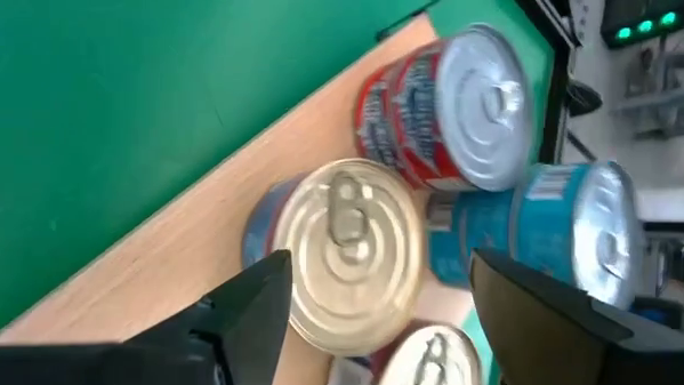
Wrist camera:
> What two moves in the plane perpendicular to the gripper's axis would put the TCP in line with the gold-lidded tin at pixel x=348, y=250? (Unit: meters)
0.006 left, then 0.025 down
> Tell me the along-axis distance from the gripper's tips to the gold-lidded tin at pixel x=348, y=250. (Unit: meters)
0.061
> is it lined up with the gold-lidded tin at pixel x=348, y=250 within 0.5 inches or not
no
